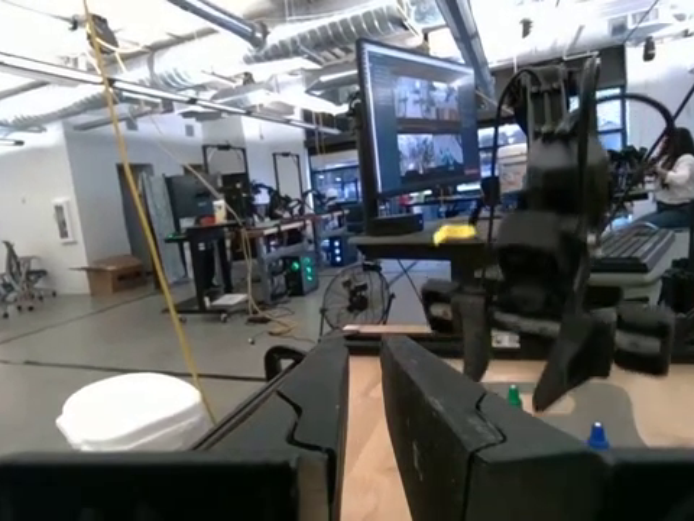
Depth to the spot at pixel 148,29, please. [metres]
4.49
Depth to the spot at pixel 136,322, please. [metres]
4.73
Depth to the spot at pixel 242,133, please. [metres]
5.76
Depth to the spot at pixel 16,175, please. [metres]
5.79
